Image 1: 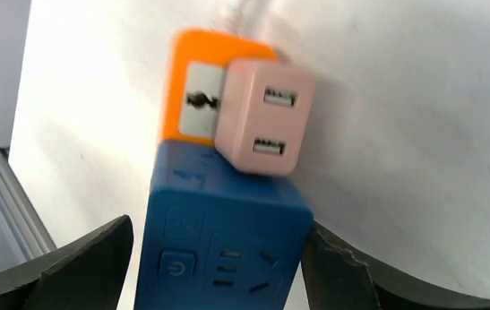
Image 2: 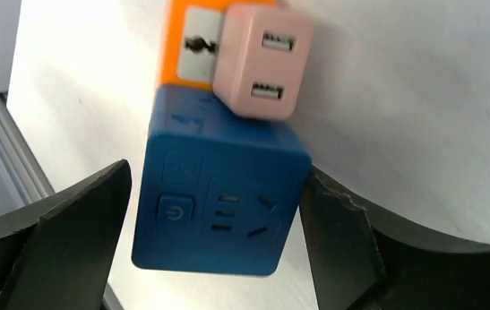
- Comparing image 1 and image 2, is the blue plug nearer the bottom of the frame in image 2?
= no
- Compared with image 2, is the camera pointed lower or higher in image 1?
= higher
